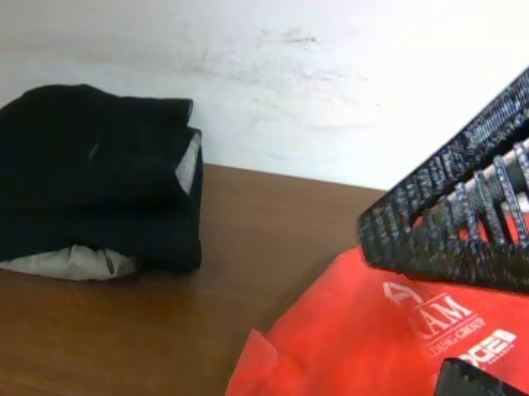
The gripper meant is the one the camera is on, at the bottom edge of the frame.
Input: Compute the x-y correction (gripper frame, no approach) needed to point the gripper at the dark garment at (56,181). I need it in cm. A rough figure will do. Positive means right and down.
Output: (-15, 9)
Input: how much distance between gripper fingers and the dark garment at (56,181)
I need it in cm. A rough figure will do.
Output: 39
